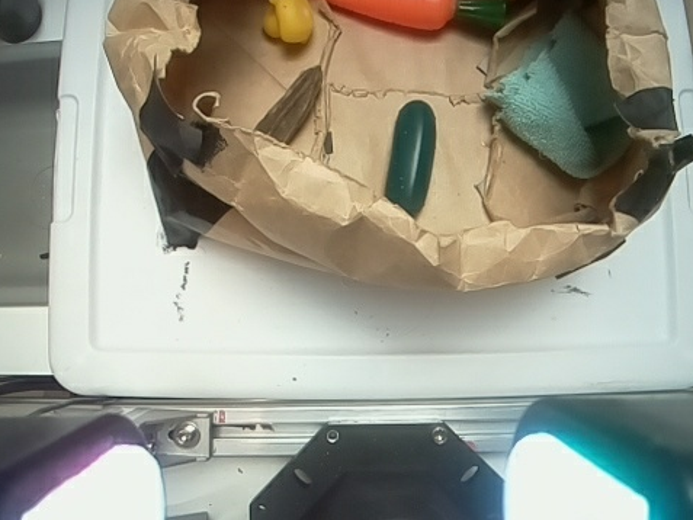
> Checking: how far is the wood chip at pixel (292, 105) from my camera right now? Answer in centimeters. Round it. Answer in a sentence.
Along the camera's viewing axis, the wood chip at pixel (292, 105) is 29 centimeters out.
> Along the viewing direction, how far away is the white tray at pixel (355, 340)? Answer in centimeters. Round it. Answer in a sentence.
Seen from the camera, the white tray at pixel (355, 340) lies at a depth of 28 centimeters.
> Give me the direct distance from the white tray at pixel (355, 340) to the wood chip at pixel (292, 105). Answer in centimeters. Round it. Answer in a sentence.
Taking depth into account, the white tray at pixel (355, 340) and the wood chip at pixel (292, 105) are 14 centimeters apart.
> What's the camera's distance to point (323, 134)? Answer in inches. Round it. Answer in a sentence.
The z-distance from the camera to point (323, 134) is 12 inches.
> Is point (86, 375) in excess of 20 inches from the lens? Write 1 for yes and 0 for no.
0
